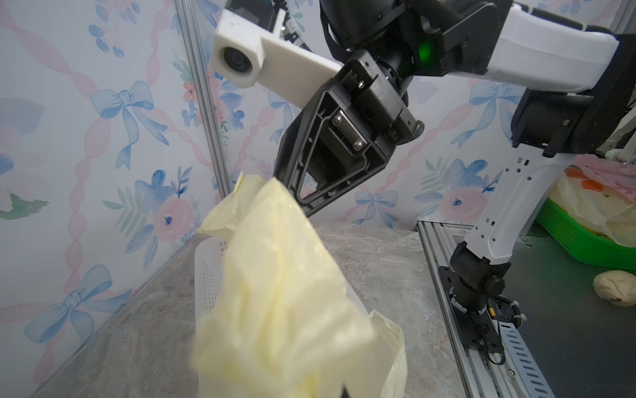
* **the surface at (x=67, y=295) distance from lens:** 419 mm.
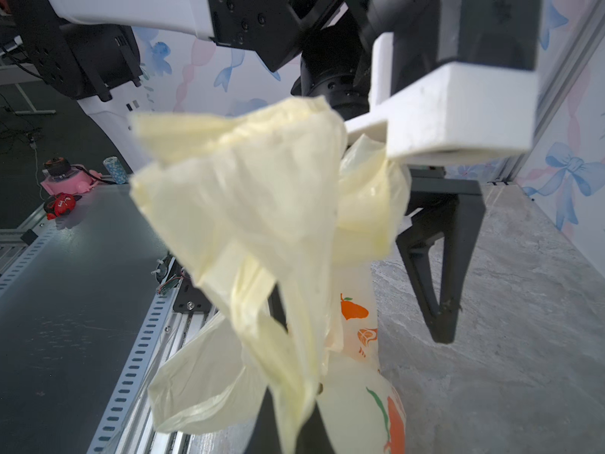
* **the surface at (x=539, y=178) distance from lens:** 638 mm.
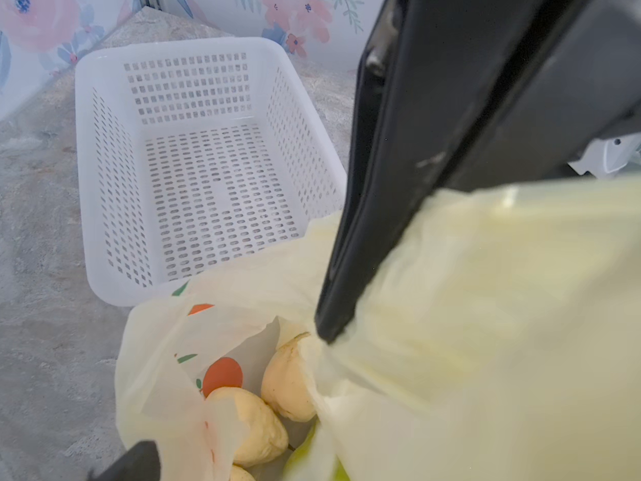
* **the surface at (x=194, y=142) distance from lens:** 528 mm.
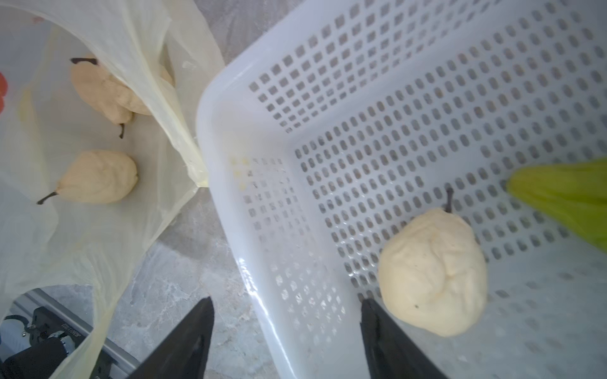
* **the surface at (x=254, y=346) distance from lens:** 266 mm.
